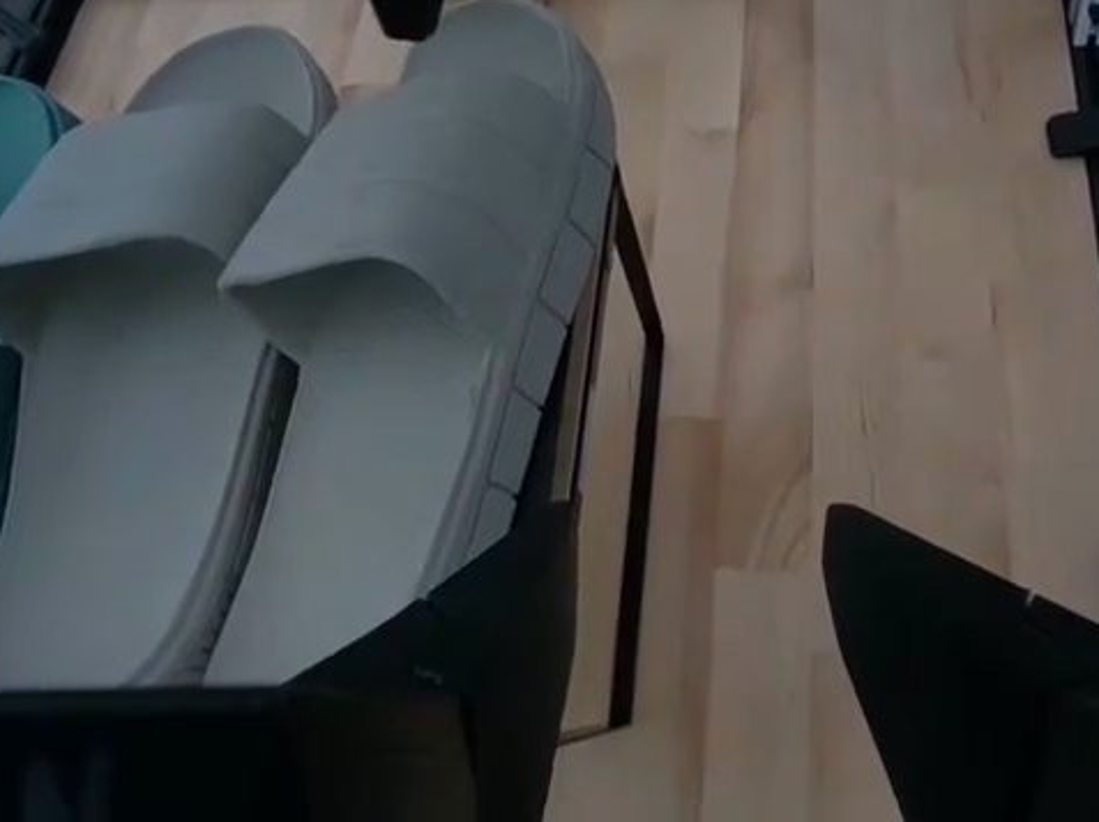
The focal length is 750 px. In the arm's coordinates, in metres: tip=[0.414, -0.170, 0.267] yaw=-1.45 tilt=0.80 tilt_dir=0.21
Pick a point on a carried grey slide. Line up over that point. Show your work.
Carried grey slide: pixel (411, 265)
Going straight down, the gripper lands at: (713, 701)
Offset right in the image ≈ -0.068 m
Offset up in the image ≈ 0.084 m
Image right, in the arm's axes = (cos(yaw), sin(yaw)) = (cos(-1.45), sin(-1.45)) = (0.121, -0.993)
Image up, in the arm's axes = (-sin(yaw), cos(yaw)) = (0.993, 0.121)
Move = offset right × image right + offset up × image up = -0.068 × (0.121, -0.993) + 0.084 × (0.993, 0.121) = (0.075, 0.078) m
Goal = tip + move = (0.414, -0.170) + (0.075, 0.078) = (0.489, -0.092) m
Length of the move = √(0.075² + 0.078²) = 0.108 m
Lined up to begin with (within 0.02 m)? 0.108 ≥ 0.02, so no
